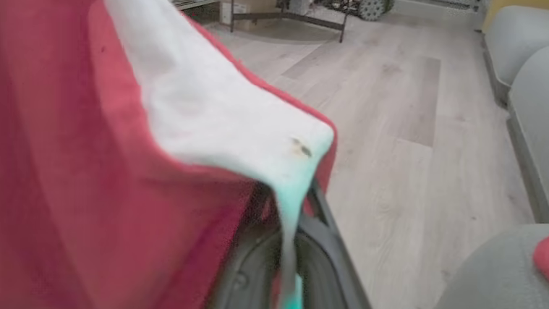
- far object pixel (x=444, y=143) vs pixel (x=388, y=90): pixel (x=388, y=90)
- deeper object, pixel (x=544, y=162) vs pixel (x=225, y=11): pixel (x=225, y=11)
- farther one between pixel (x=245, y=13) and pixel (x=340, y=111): pixel (x=245, y=13)
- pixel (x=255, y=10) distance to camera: 2.34 metres
